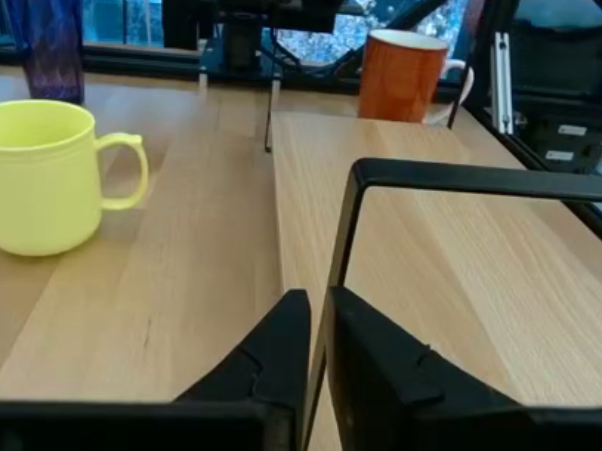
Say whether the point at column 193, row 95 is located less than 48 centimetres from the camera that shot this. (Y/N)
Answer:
N
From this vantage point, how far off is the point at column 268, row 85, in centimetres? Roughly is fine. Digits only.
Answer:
72
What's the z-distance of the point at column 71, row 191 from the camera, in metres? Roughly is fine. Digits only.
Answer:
0.32
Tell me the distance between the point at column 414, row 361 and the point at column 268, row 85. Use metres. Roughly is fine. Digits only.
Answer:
0.70
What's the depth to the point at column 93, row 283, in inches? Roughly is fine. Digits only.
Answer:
13
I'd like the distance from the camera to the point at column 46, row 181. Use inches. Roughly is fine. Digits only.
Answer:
12
